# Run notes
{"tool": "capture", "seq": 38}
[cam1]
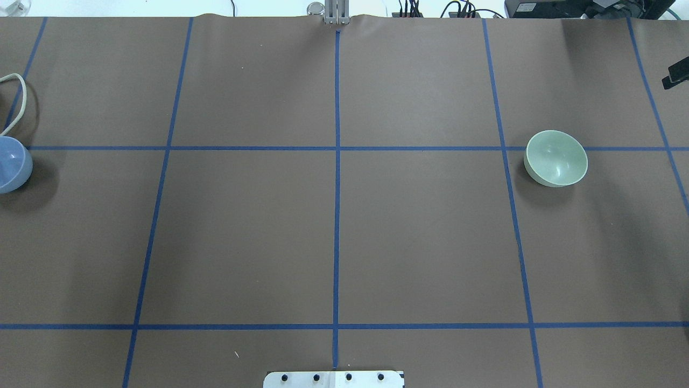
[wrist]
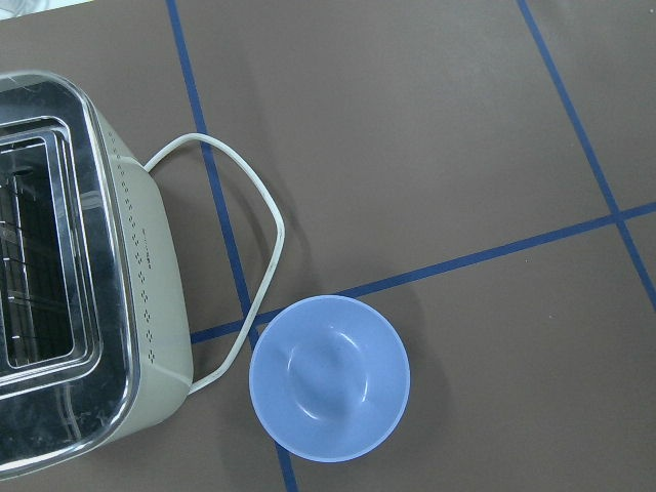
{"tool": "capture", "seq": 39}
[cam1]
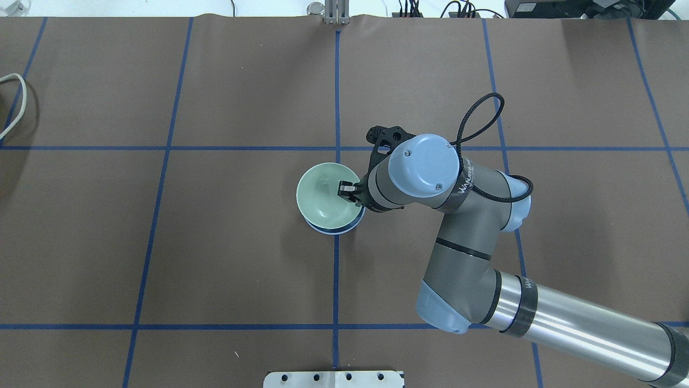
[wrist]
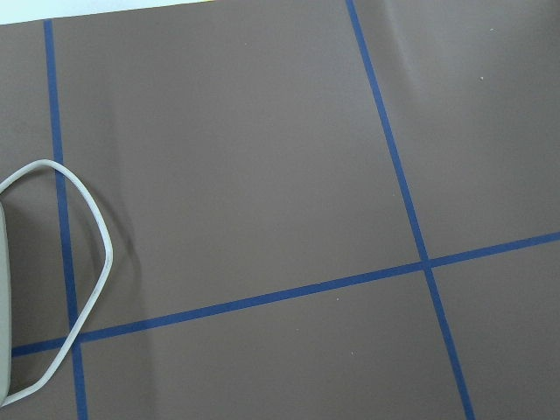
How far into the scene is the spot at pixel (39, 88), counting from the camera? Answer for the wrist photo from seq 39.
494 mm
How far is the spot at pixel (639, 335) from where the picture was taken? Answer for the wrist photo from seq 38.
480 mm
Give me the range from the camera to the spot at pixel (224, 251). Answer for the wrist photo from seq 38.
479 mm
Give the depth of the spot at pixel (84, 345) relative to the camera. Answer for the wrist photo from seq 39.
431 mm
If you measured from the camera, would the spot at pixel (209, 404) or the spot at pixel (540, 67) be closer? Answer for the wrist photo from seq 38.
the spot at pixel (209, 404)
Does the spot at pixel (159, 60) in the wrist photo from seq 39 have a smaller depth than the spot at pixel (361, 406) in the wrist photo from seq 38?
no
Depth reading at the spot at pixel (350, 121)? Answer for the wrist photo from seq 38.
518 mm
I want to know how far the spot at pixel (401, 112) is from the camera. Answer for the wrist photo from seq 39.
532 mm
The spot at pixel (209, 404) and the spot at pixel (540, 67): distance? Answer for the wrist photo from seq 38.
512 mm
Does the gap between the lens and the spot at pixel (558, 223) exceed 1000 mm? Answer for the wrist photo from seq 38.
no
